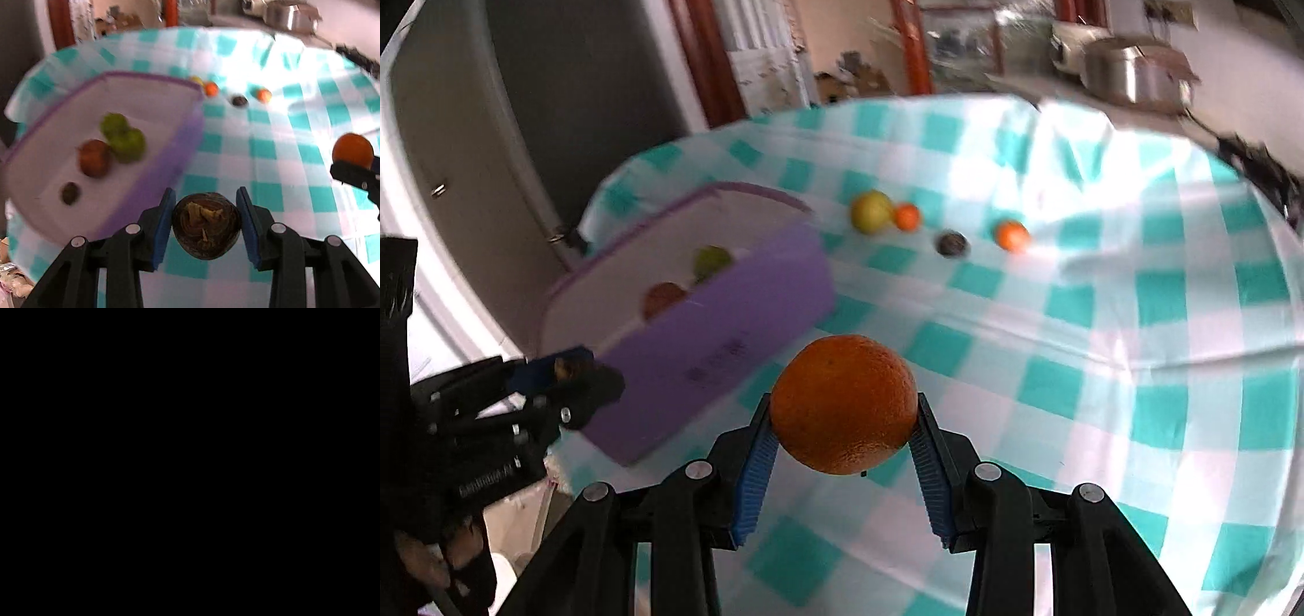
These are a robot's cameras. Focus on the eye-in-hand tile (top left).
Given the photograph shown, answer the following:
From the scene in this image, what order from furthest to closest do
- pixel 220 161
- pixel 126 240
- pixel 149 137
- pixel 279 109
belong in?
pixel 279 109
pixel 149 137
pixel 220 161
pixel 126 240

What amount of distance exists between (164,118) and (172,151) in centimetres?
18.3

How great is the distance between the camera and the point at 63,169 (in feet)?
1.09

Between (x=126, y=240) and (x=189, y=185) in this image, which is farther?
(x=189, y=185)

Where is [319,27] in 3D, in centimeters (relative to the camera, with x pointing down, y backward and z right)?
(-84.7, -83.1, 84.3)

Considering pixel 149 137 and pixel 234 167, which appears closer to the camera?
pixel 234 167

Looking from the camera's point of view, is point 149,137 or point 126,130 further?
point 149,137

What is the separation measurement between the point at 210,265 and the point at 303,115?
0.42m

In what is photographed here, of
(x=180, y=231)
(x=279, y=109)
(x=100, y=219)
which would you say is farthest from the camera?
(x=279, y=109)

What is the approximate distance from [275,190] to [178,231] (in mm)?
247

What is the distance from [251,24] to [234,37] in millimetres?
630

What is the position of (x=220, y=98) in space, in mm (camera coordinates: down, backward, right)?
(-147, -489, 81)

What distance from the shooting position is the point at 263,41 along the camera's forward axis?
440mm

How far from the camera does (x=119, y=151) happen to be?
309 mm

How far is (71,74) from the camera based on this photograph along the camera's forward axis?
1.088ft

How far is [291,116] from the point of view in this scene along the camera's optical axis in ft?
1.44

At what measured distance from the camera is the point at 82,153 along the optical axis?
11.12 inches

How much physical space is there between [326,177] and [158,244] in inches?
14.24

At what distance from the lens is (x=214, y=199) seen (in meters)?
0.11

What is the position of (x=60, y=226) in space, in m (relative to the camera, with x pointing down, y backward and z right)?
(0.123, -0.252, -0.223)

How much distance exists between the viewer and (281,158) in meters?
0.34

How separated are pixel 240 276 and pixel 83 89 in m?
0.43

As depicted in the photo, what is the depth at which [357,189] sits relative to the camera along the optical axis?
27.6 cm
